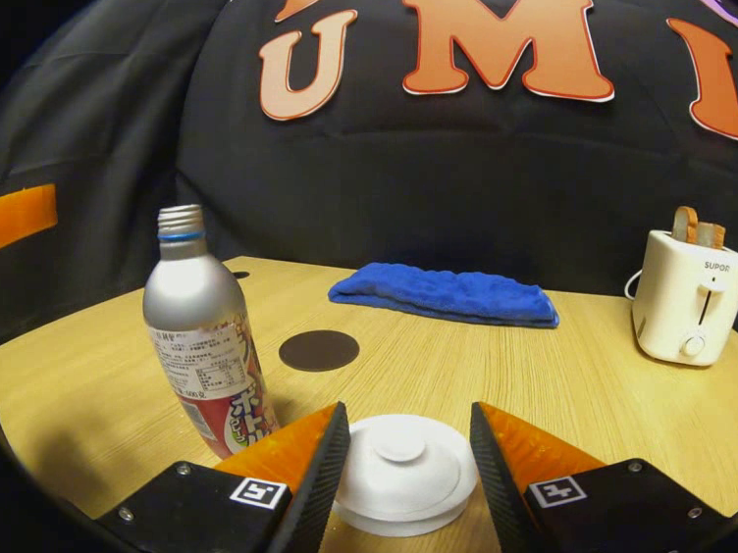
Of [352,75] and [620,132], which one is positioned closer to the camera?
[620,132]

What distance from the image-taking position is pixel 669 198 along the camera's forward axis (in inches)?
12.33

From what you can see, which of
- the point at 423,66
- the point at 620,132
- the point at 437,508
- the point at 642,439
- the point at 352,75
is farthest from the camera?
the point at 352,75

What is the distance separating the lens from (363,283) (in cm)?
52.1

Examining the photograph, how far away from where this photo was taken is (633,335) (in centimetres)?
31.8

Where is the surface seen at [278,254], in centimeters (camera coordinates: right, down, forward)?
(-23.2, -6.3, 77.3)

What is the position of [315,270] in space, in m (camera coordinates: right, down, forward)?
(-0.120, -0.016, 0.695)

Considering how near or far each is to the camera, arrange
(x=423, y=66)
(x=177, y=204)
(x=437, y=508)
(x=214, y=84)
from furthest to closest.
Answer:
(x=177, y=204)
(x=214, y=84)
(x=423, y=66)
(x=437, y=508)

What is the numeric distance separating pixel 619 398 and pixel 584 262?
32.1cm

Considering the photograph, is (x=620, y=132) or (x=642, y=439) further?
(x=620, y=132)

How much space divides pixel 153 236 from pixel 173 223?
928mm

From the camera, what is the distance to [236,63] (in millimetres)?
644

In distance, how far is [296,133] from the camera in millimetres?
616

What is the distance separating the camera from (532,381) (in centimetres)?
27.6

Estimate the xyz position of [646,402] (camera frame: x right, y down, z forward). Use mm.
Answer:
(266, 145, 192)

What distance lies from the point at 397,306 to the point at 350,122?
16.15 inches

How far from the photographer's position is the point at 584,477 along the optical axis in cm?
5.9

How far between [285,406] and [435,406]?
139mm

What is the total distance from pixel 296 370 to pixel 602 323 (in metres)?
0.435

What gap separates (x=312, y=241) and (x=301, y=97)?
1.252 feet

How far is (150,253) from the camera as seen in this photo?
0.811m

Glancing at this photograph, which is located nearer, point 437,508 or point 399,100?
point 437,508

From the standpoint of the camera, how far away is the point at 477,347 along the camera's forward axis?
35.8cm
